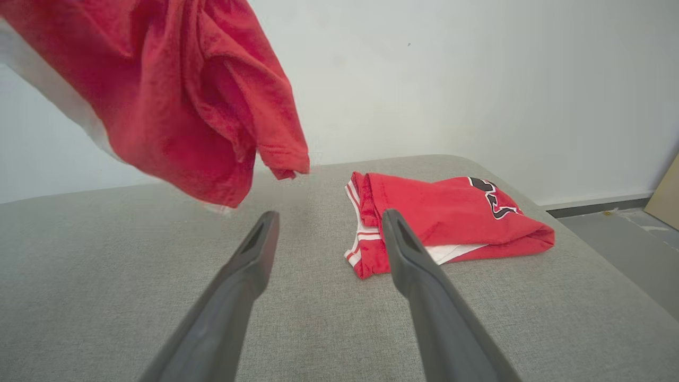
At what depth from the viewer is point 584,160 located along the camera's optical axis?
72.6 centimetres

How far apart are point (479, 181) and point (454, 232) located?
11.9 centimetres

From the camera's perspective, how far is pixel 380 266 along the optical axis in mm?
260

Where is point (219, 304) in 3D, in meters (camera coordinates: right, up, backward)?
(-0.032, -0.025, -0.067)

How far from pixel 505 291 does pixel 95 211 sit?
56.7 cm

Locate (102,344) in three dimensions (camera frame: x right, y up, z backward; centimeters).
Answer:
(-21.1, -11.9, -21.7)

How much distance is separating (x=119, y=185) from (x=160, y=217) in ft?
1.40

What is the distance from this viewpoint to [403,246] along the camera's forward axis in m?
0.09

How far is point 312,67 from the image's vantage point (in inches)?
21.90

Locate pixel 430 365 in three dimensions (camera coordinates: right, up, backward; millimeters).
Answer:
(22, -39, -63)

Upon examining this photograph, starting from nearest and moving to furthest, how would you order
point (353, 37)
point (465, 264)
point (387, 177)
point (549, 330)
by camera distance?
point (549, 330) < point (465, 264) < point (387, 177) < point (353, 37)

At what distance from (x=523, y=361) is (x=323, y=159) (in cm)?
56.2

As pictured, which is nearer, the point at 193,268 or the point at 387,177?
the point at 193,268

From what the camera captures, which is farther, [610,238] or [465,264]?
[610,238]

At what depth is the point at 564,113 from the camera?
652 millimetres

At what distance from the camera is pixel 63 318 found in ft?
0.77

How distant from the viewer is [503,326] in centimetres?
21.8

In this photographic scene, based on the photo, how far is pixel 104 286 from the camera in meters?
0.26

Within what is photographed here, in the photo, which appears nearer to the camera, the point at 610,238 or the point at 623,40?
the point at 623,40

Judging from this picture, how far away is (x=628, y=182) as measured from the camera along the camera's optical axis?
0.78 meters

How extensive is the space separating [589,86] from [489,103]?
0.27 meters

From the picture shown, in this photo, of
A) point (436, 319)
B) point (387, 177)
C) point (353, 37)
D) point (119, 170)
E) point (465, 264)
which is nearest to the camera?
point (436, 319)

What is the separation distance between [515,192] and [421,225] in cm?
24.2
